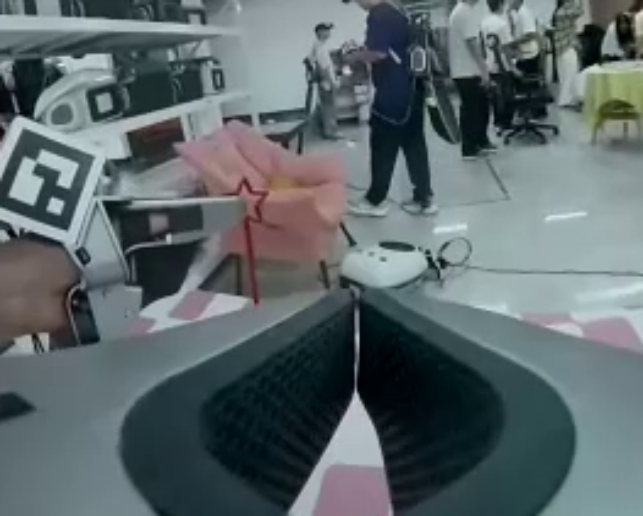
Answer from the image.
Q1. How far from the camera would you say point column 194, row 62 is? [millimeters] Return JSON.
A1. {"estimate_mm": 1992}

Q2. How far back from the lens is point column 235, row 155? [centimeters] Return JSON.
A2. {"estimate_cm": 200.3}

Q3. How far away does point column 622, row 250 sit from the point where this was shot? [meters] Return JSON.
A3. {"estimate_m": 1.633}

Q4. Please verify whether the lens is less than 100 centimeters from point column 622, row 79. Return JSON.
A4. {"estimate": false}

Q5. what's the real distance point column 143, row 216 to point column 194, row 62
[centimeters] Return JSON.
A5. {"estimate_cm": 216.7}

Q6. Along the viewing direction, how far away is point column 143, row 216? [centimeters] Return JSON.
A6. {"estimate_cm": 26.3}

